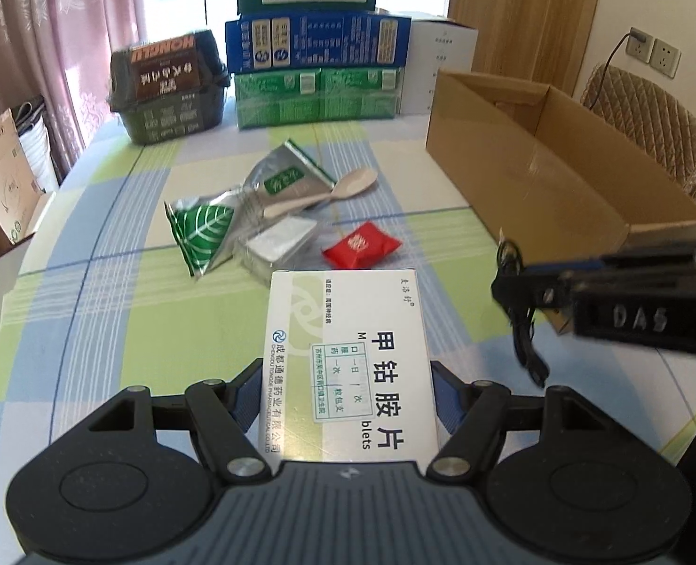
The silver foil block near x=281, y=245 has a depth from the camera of 11.7 inches.
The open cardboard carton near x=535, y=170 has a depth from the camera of 10.7 inches.
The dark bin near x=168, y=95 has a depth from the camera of 16.6 inches.
